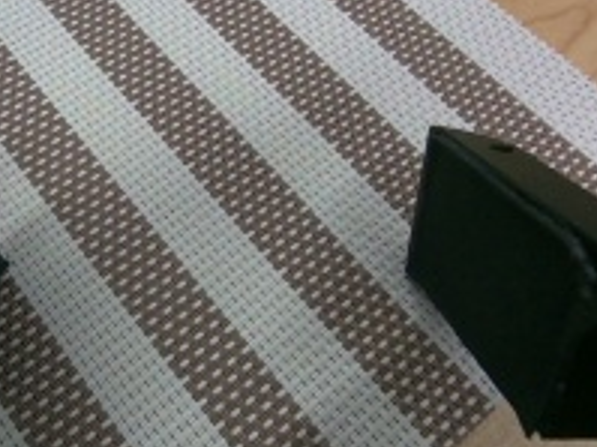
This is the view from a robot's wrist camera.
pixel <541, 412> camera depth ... 79 mm.
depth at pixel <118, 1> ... 121 mm.
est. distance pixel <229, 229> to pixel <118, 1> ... 52 mm.
